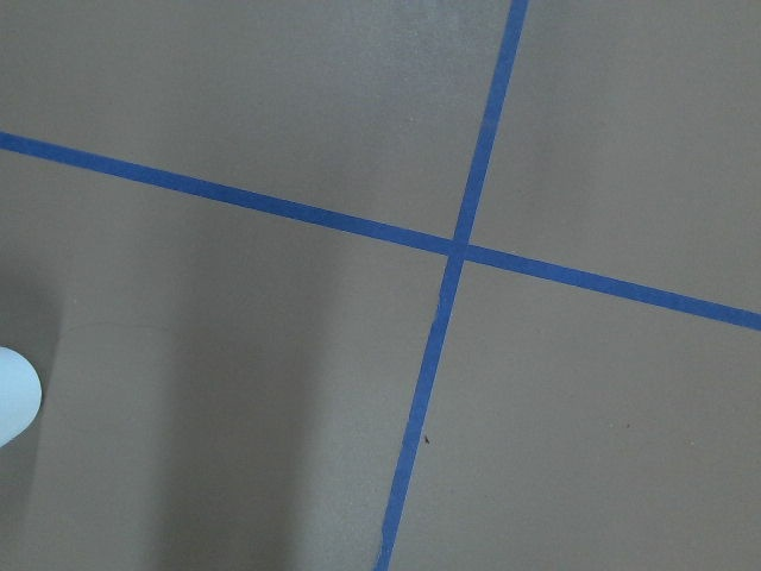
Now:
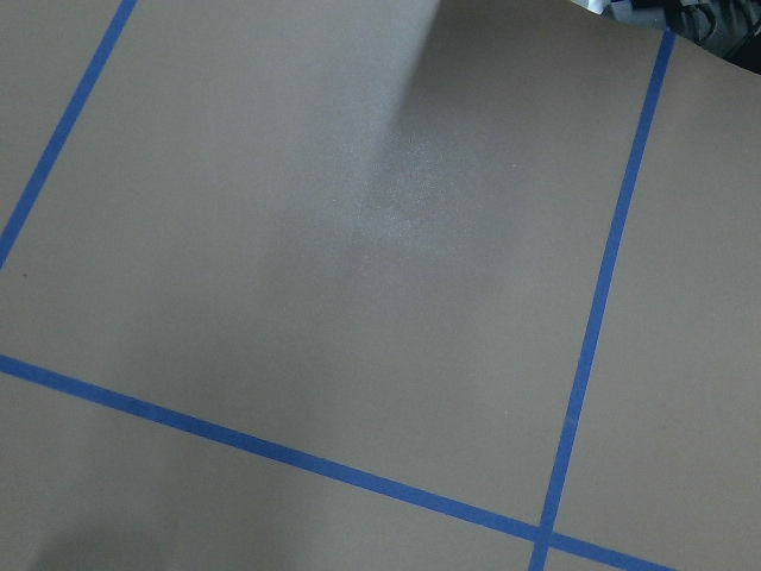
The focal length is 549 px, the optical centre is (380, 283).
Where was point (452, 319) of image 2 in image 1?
[347, 18]
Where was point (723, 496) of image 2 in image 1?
[673, 198]
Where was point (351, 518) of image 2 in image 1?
[249, 241]
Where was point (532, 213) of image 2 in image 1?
out of view
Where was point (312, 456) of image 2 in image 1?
[202, 181]
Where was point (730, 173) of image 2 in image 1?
out of view
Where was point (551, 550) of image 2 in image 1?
[466, 263]
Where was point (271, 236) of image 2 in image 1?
out of view
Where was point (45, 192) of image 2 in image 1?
out of view
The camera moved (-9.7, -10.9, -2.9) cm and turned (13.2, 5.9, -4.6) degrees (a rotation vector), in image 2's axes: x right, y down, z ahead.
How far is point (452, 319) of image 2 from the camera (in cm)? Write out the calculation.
Match in image 1: (347, 18)
Lens distortion: small
Corrected for the turn = (347, 18) rotated by (-13.2, -5.9, 4.6) degrees = (310, 155)
Shift in y = 155 - 319 = -164 px
Pixels from centre = 155 - 283 = -128 px
Depth = (focal length * move down - pixels from centre * move ahead) / shift = (549 * (-10.9) - (-128) * (-2.9)) / (-164) = (-5984.1 - 371.2) / (-164) = -6355.3 / (-164) = 38.8 cm
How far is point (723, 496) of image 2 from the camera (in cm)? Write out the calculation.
Match in image 1: (673, 198)
Lens distortion: small
Corrected for the turn = (673, 198) rotated by (-13.2, -5.9, 4.6) degrees = (603, 347)
Shift in y = 347 - 496 = -149 px
Pixels from centre = 347 - 283 = 64 px
Depth = (focal length * move down - pixels from centre * move ahead) / shift = (549 * (-10.9) - 64 * (-2.9)) / (-149) = (-5984.1 - (-185.6)) / (-149) = -5798.5 / (-149) = 38.9 cm
